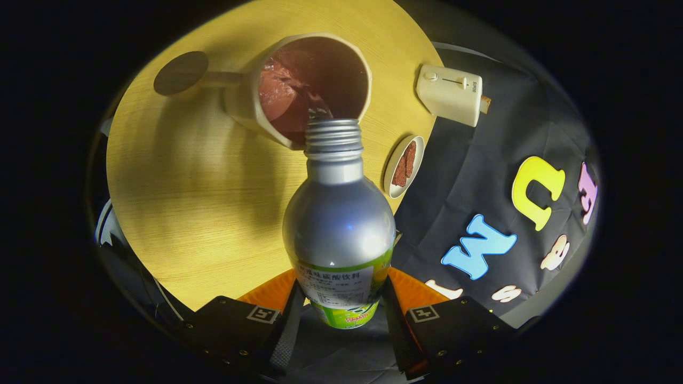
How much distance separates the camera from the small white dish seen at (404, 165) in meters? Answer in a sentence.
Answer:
The camera is 0.439 metres from the small white dish seen at (404, 165).
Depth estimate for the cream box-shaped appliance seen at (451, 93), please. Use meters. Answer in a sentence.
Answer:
It's 0.262 metres away.
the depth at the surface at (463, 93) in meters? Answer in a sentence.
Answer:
Its depth is about 0.239 metres.
